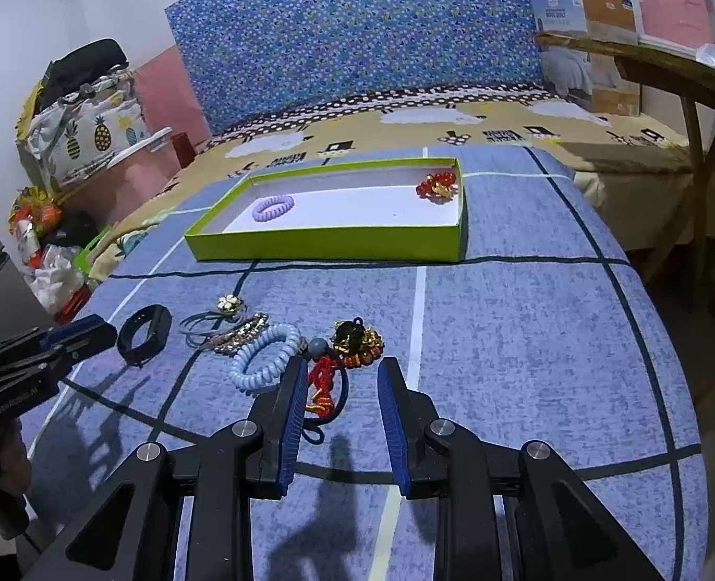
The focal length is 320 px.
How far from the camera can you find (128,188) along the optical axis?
0.915 m

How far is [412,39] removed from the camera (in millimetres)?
1066

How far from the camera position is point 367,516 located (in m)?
0.120

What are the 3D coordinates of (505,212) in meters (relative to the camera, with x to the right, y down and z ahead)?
(0.144, -0.075, 0.281)

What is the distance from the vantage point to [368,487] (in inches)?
5.16

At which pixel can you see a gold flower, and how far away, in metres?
(229, 304), 0.238 metres

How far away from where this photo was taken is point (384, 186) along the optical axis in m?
0.368

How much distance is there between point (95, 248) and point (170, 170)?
19.54 inches

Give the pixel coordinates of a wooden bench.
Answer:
(682, 77)

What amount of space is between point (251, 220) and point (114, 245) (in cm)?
63.6

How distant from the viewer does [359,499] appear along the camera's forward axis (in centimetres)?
12.7

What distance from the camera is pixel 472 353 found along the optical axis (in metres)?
0.179

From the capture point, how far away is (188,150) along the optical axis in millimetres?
1289

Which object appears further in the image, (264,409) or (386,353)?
(386,353)

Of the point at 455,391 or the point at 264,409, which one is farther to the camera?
the point at 455,391

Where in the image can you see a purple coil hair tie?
(274, 208)

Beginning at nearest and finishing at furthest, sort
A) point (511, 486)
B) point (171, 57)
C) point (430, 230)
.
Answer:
point (511, 486), point (430, 230), point (171, 57)

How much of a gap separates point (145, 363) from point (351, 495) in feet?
0.643

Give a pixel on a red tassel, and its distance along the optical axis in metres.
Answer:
[322, 383], 0.177 metres

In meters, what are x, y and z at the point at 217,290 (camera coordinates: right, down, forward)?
(-0.129, 0.000, 0.276)

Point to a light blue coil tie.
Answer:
[265,356]

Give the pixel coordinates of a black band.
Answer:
(145, 333)

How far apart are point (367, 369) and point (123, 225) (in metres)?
0.876
